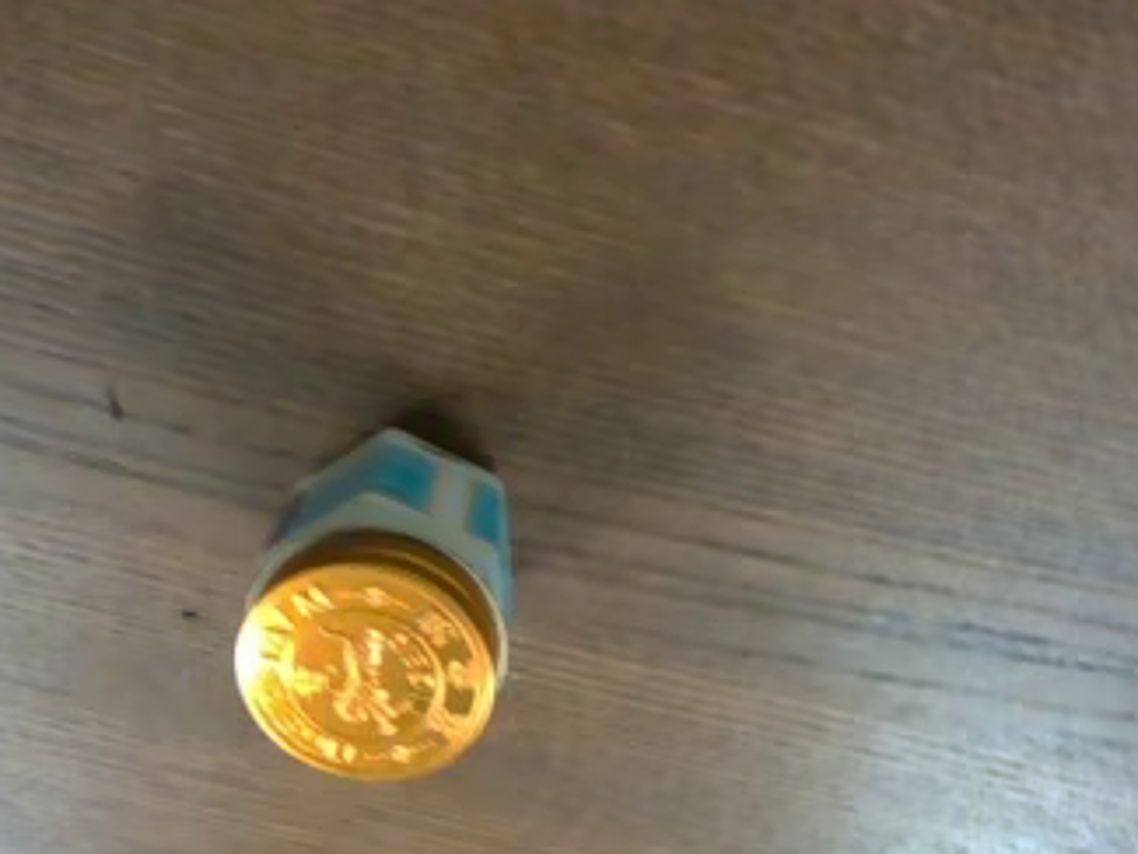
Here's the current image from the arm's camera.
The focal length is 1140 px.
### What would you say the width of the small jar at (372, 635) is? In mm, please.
40 mm

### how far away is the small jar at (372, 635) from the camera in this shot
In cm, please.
16.7 cm

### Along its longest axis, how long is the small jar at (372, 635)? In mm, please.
58 mm

